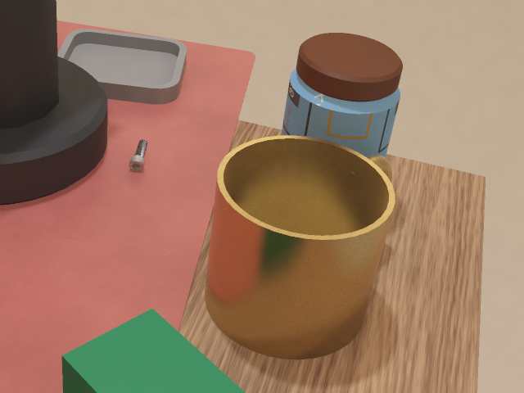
| how much farther the bolt at (138, 157) is than the mug at (291, 271) | 142 millimeters |
| farther of the tray at (128, 64) and the surface at (390, 278) | the tray at (128, 64) |
| range the surface at (492, 358) to the mug at (291, 271) | 1431 millimeters |
| the surface at (22, 168) depth from viewpoint | 468 millimeters |
| the surface at (346, 37) distance from lens | 487 millimeters |
